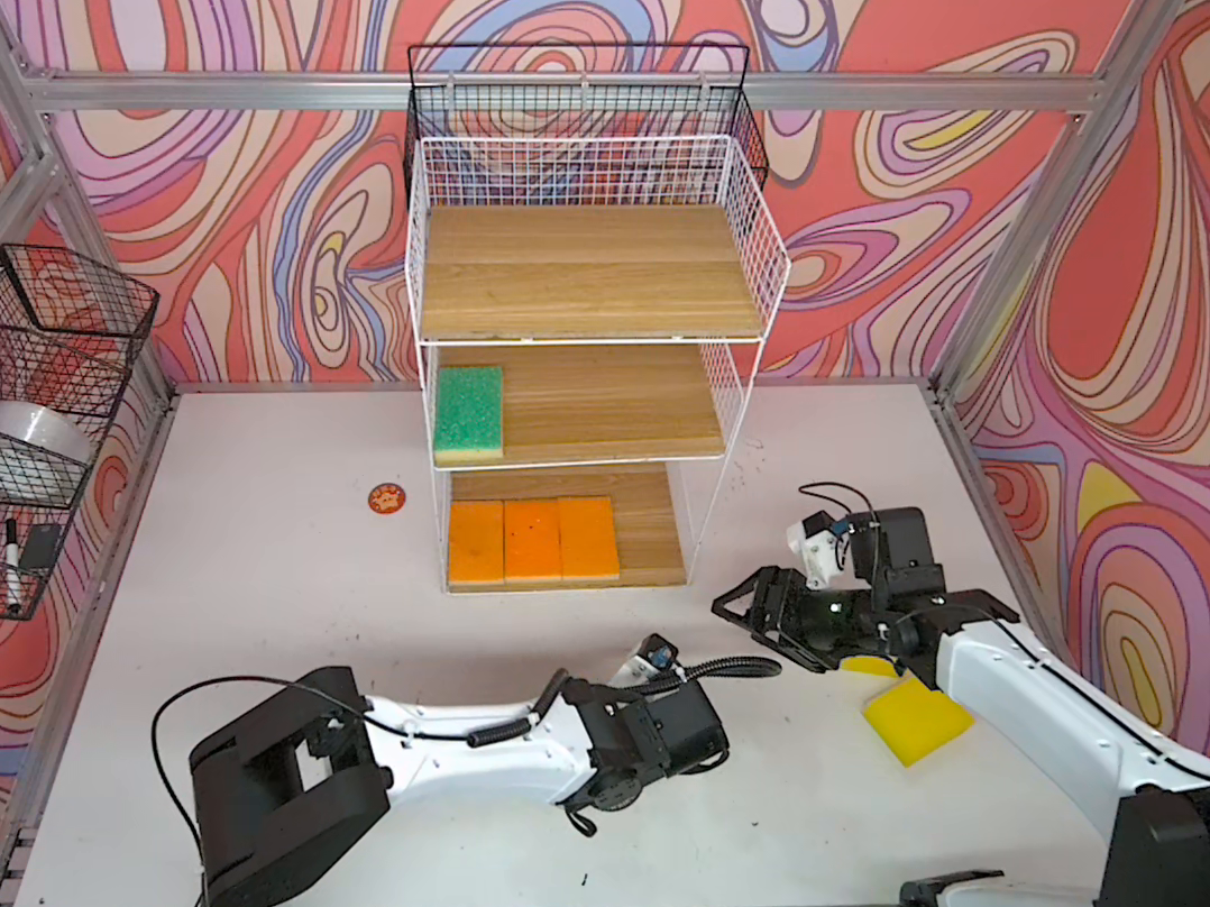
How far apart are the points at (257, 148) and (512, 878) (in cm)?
86.7
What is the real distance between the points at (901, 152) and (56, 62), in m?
0.991
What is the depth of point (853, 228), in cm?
108.2
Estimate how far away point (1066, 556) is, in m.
1.025
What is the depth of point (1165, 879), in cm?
41.9
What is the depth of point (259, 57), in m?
0.917
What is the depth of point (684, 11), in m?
0.897
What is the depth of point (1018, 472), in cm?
112.3
